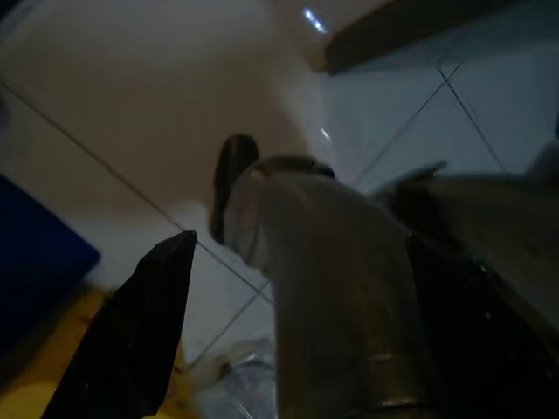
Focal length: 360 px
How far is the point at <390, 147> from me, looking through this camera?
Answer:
It's roughly 69.6 centimetres from the lens.
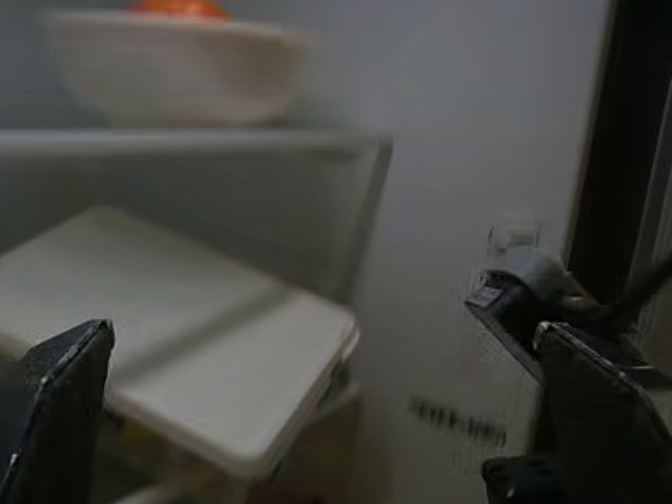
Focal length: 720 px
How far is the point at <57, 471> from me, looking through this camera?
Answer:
It's roughly 8.0 centimetres from the lens.
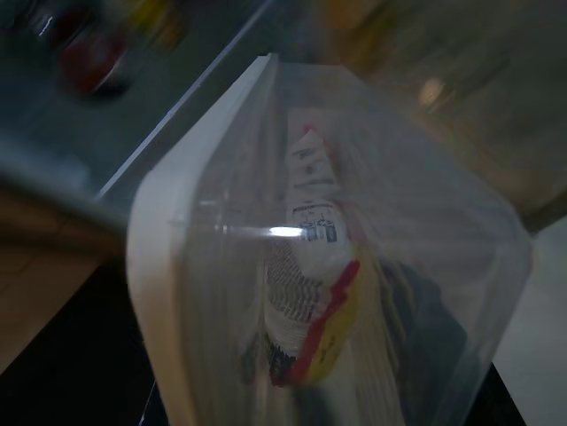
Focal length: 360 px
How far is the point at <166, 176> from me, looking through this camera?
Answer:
It's roughly 7.9 centimetres from the lens.
